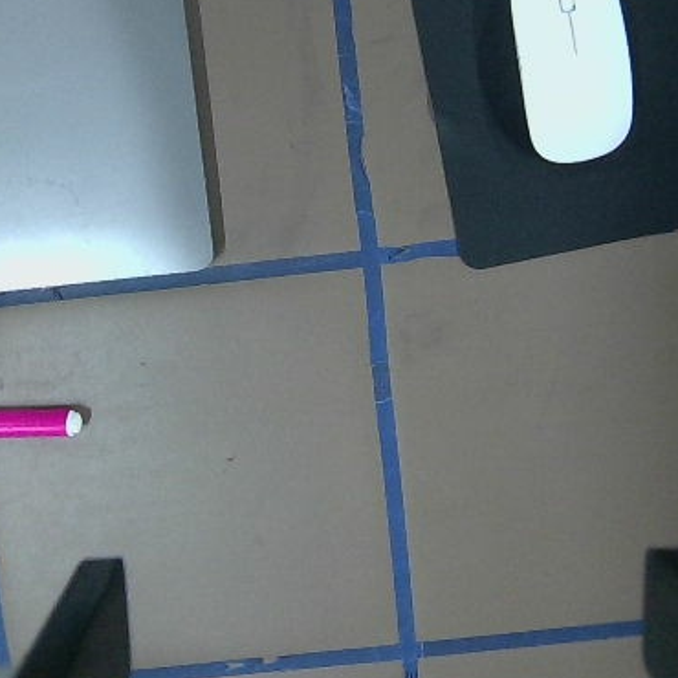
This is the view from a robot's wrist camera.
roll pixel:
Not in frame.
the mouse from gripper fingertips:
0.360 m.
